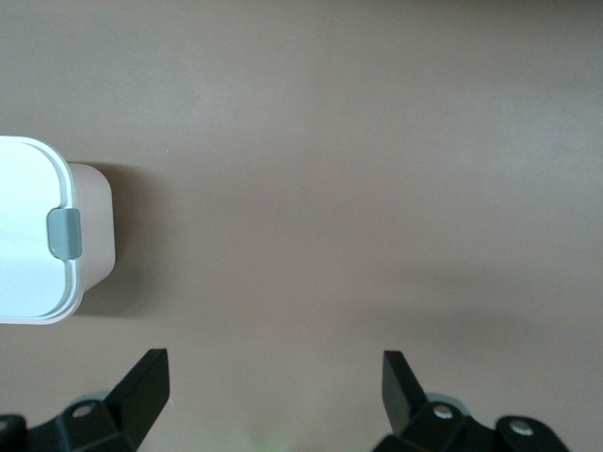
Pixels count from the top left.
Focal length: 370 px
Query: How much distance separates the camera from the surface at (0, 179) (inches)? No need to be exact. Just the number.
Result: 17
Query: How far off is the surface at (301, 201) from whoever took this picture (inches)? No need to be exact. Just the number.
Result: 22
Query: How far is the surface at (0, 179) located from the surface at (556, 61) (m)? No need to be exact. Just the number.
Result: 0.74
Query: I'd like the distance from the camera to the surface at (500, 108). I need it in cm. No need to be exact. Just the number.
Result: 53
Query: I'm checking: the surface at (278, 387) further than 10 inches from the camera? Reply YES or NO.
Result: YES
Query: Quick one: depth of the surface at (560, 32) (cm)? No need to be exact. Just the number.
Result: 51
